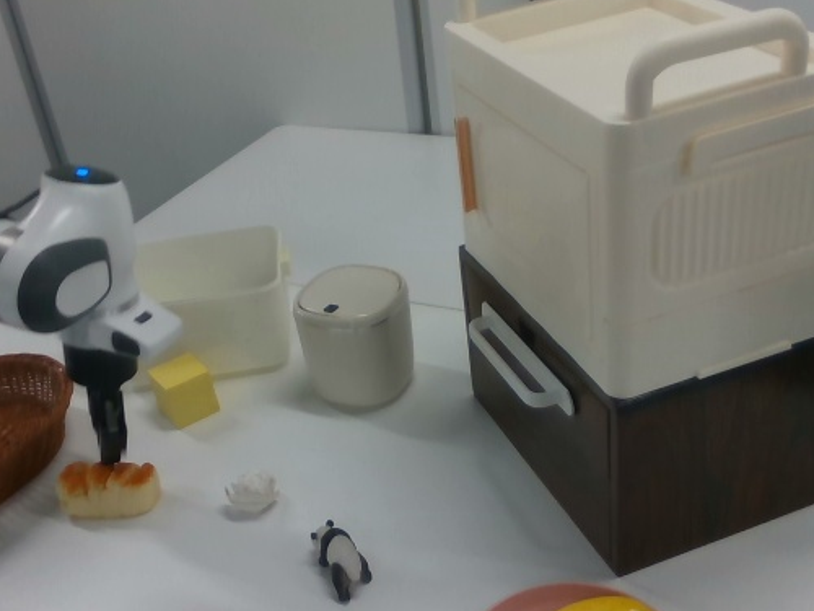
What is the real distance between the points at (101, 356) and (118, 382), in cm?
3.9
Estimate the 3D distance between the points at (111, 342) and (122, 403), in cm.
10.8
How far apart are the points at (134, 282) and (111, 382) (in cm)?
11.2
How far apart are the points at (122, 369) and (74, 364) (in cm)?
5.0
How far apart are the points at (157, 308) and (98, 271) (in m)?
0.111
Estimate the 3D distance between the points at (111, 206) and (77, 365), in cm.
18.7
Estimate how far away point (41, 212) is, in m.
0.914
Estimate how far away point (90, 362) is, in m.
1.030
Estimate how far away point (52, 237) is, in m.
0.901
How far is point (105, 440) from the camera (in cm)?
106.3
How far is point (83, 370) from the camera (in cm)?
103.7
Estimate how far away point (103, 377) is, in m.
1.043
